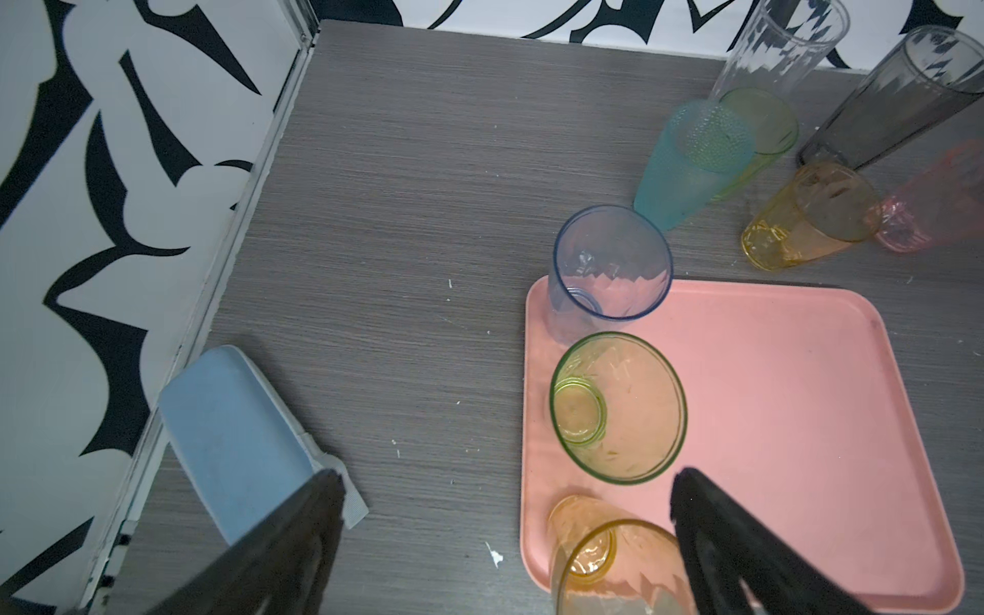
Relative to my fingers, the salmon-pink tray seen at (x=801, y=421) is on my right.
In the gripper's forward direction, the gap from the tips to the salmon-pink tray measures 18.8 cm.
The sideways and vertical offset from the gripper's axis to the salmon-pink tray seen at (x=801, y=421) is 29.9 cm to the right and 17.3 cm down.
